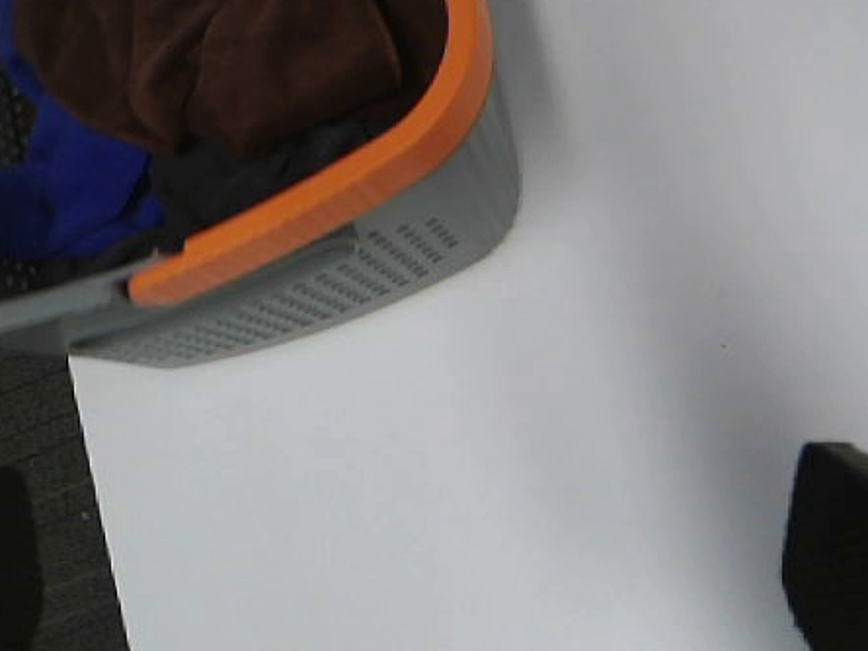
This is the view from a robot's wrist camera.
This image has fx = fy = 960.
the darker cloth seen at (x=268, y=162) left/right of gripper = left
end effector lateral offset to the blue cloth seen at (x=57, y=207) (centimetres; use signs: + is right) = -16
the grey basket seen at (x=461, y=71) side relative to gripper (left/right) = right
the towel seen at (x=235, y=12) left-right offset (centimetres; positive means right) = -7
